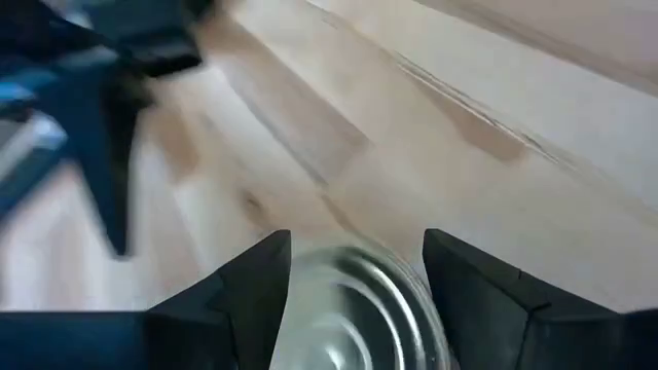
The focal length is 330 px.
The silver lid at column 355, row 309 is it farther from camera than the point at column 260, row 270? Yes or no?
yes

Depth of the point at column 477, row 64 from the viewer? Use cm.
17.8 centimetres

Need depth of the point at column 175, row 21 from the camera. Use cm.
12.8 centimetres

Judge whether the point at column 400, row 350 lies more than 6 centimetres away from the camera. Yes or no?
yes

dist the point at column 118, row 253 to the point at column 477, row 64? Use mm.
197 millimetres

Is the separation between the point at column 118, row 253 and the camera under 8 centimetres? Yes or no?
no

